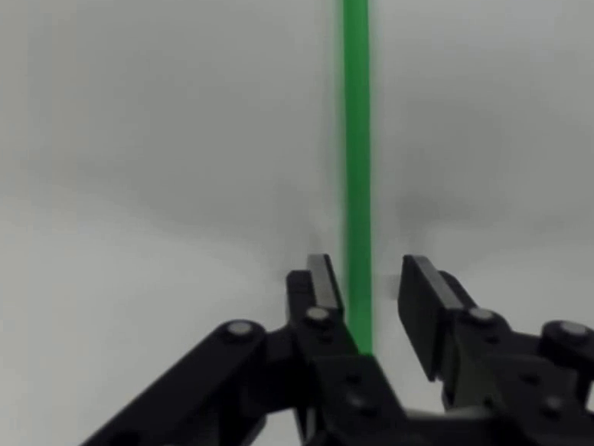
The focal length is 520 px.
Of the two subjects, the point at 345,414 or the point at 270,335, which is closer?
the point at 345,414

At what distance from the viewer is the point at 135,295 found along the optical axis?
0.546ft

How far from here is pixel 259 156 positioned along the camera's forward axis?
169 mm

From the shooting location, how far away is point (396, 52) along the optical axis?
0.172 m

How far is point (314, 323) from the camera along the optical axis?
121 mm

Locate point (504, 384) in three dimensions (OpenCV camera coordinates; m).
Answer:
(0.037, 0.029, 0.096)

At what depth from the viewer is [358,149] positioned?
171 millimetres

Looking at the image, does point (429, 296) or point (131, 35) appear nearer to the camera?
point (429, 296)

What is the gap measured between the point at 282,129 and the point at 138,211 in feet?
0.175

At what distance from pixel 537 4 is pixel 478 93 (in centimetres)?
3.5

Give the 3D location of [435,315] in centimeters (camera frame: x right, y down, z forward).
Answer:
(3.5, 2.3, 13.5)

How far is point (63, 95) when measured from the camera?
0.162 meters

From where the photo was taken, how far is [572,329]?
0.121m

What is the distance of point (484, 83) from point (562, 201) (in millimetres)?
47

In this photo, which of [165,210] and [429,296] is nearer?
[429,296]

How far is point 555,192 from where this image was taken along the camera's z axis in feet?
0.586

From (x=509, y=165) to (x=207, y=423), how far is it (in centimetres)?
13.0
